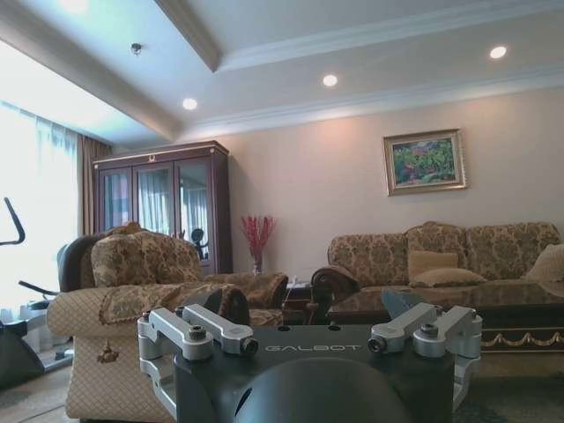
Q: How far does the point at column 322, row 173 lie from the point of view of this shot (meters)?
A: 3.86
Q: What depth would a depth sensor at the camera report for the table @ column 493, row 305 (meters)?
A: 1.47
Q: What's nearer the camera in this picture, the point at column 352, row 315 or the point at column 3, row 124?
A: point at column 352, row 315
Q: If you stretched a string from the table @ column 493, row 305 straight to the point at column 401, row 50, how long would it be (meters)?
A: 2.40
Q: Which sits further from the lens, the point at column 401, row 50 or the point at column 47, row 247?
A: point at column 47, row 247
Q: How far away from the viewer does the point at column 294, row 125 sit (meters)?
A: 3.99
